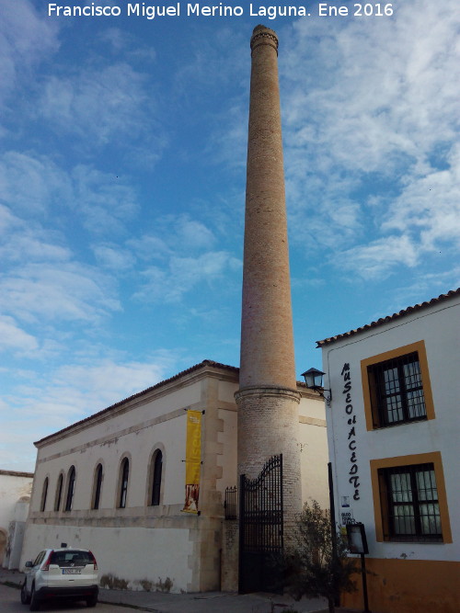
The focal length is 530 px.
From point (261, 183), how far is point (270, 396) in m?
7.95

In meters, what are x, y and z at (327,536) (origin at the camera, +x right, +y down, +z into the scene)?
(1.78, 4.21, 9.70)

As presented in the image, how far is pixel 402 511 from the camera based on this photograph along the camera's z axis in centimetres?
1062

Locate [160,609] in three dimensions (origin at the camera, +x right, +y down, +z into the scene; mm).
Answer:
(-1624, 7097, 12398)

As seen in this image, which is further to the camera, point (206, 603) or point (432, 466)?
point (206, 603)

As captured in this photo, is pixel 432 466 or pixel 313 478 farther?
pixel 313 478

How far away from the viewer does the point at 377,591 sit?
410 inches

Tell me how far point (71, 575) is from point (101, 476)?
36.3ft

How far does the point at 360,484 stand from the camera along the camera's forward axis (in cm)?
1141

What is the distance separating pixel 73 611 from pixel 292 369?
878 cm

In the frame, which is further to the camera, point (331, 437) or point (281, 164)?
point (281, 164)

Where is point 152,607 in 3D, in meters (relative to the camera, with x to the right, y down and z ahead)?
(-1.86, 7.22, 12.69)

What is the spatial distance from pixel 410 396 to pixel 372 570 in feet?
11.7

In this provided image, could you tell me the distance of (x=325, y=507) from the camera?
18.5 m

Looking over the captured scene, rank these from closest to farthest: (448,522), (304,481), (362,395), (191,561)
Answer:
(448,522)
(362,395)
(191,561)
(304,481)

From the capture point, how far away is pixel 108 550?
20.0 meters

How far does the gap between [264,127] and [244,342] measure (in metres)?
8.74

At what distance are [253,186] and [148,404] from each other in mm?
9114

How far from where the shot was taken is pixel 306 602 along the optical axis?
39.7 feet

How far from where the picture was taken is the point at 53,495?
2781cm

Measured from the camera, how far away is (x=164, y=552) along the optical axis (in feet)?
54.0

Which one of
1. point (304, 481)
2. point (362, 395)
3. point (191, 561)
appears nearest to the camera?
point (362, 395)

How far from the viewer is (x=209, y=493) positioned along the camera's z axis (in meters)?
15.6
